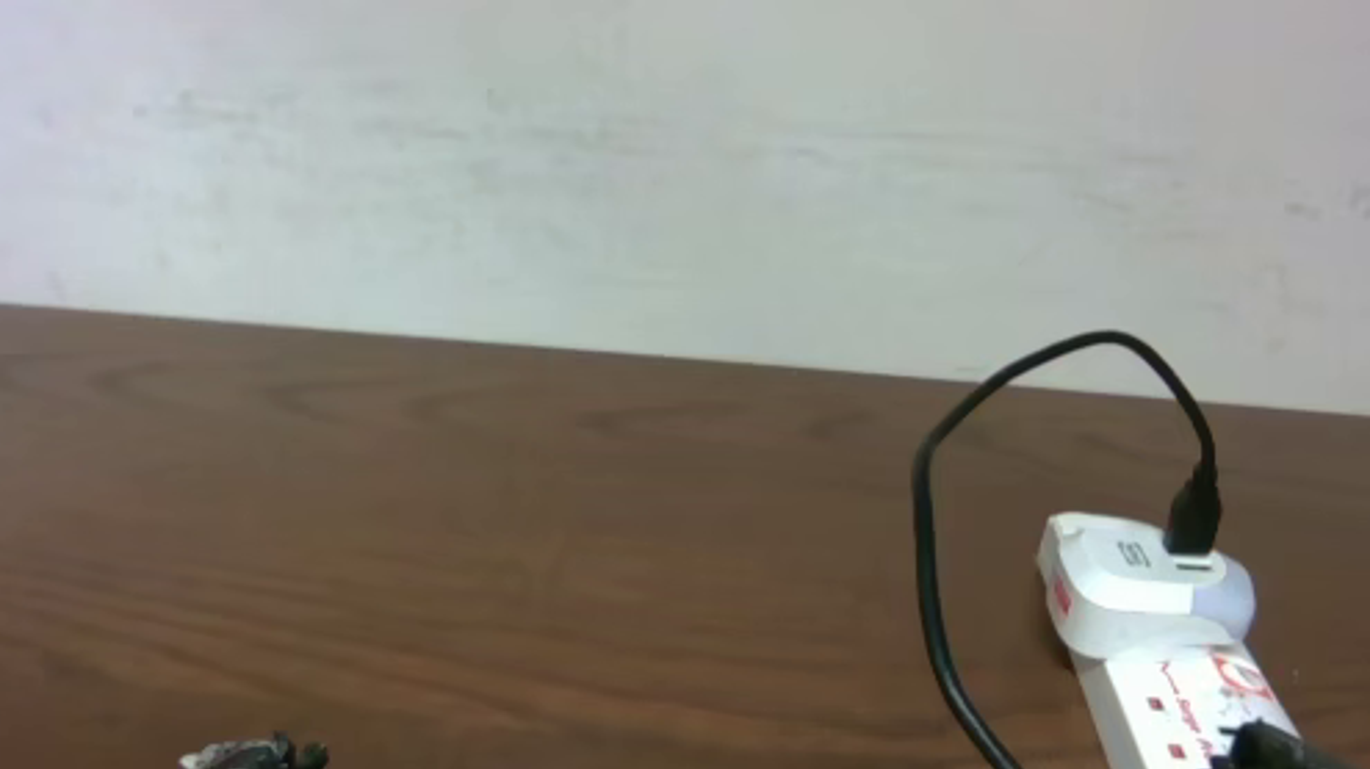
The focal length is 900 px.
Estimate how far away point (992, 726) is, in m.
0.334
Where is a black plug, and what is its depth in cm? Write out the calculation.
Position in the image: (1191, 526)
Endpoints: (1187, 554), (1205, 465)
Span in pixels = sqrt((1205 - 1187)**2 + (554 - 465)**2) = 91 px
True span ~ 3.4 cm
Distance = focal length * true span / span in pixels = 900 * 3.4 / 91 = 33.6 cm
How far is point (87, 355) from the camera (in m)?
0.574
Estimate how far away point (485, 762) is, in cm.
31.0
